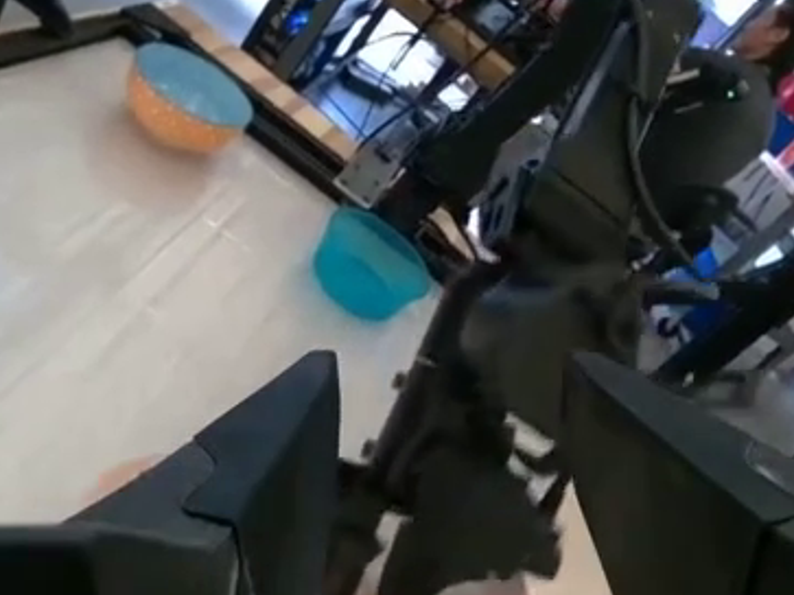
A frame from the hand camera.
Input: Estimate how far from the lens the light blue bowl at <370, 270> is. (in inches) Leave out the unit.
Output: 25.1
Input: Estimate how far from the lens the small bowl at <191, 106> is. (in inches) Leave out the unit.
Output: 24.7
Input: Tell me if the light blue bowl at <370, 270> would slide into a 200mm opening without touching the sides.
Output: yes
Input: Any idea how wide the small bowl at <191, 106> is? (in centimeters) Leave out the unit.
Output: 10.6
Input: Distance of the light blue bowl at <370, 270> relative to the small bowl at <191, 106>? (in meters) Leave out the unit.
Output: 0.216
